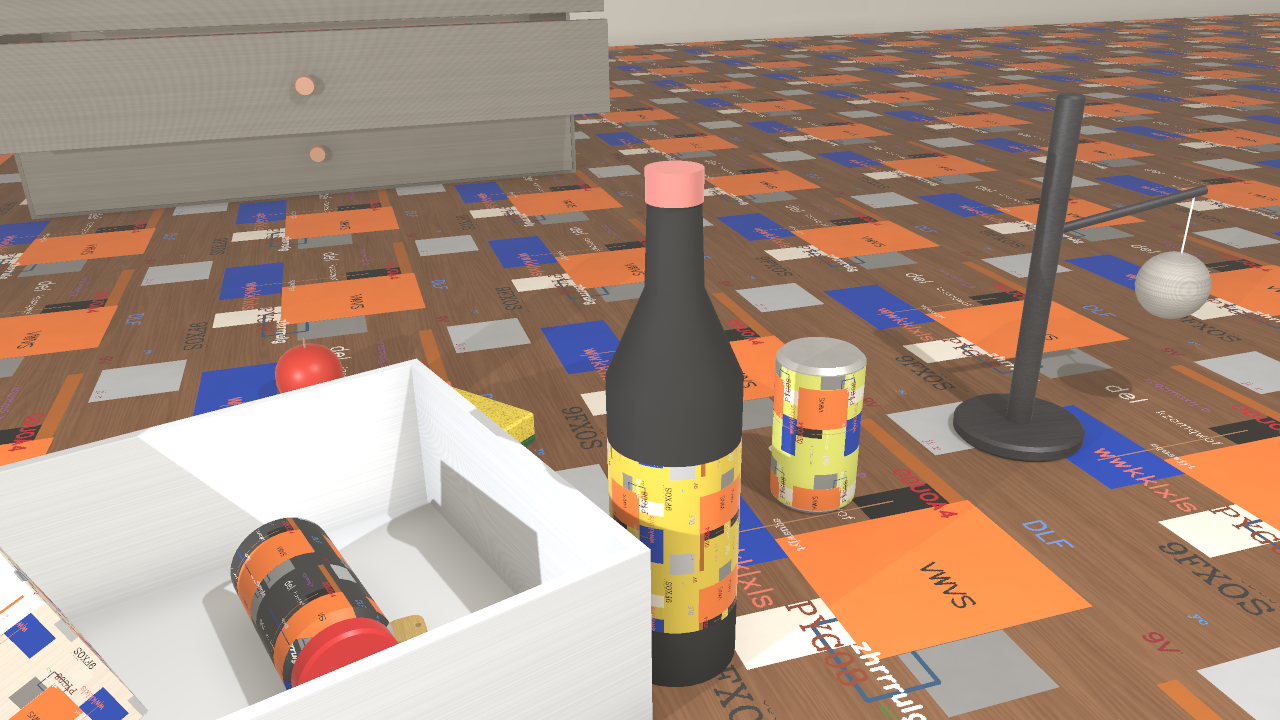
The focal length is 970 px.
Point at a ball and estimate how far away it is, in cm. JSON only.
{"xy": [1173, 285], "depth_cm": 79.2}
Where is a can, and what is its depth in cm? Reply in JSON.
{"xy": [816, 423], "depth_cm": 70.6}
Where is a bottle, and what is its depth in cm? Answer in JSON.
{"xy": [679, 437], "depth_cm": 50.6}
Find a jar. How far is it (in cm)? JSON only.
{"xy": [306, 601], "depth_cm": 54.8}
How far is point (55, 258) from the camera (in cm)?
135.4
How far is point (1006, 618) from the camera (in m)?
0.627
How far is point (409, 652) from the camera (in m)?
0.429
